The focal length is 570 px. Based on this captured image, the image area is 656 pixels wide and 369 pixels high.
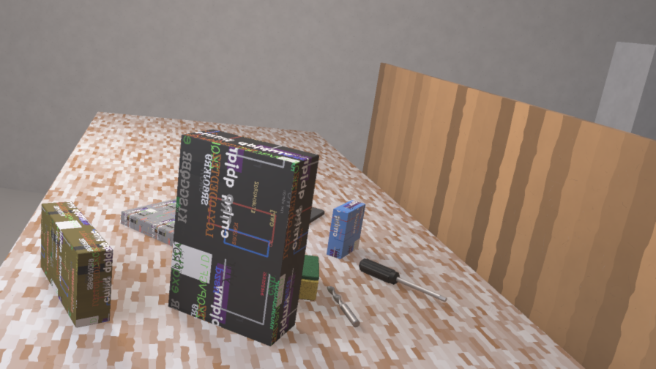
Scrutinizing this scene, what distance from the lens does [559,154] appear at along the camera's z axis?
1077 mm

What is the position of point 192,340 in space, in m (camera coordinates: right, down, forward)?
(-0.153, 0.177, 0.647)

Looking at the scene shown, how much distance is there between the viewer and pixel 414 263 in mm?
966

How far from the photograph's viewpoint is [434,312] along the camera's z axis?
0.802 metres

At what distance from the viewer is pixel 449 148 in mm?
1483

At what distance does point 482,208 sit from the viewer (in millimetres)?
1317

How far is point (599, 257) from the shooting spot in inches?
38.02

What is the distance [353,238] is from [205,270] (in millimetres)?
342

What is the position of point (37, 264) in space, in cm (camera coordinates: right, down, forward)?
(-39.0, 10.8, 76.7)

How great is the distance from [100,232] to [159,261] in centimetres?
13.9

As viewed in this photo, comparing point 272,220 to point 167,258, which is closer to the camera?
point 272,220

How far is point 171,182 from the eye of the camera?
1200 millimetres

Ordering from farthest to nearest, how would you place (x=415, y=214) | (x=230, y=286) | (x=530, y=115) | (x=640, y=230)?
(x=415, y=214) → (x=530, y=115) → (x=640, y=230) → (x=230, y=286)

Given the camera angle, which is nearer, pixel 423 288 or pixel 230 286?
pixel 230 286

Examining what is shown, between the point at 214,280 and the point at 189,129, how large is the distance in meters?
1.129

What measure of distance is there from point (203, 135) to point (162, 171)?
0.647 meters

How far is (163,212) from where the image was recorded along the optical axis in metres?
0.962

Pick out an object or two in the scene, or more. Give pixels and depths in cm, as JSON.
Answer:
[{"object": "box", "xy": [241, 232], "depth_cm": 64.4}, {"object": "screwdriver", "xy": [392, 277], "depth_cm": 86.0}]
